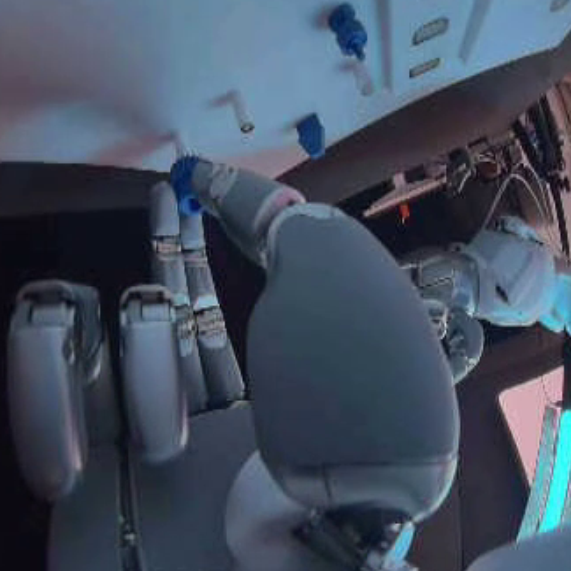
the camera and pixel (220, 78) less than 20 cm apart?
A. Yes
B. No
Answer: A. Yes
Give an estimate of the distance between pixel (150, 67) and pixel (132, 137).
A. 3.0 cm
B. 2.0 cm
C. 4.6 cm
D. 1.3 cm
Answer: C. 4.6 cm
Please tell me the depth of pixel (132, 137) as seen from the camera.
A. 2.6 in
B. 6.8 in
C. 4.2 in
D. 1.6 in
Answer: C. 4.2 in
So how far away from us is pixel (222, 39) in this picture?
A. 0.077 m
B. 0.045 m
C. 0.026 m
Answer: A. 0.077 m
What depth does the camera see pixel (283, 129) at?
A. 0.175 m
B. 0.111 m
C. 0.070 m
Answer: A. 0.175 m
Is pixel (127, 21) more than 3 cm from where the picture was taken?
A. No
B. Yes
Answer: B. Yes
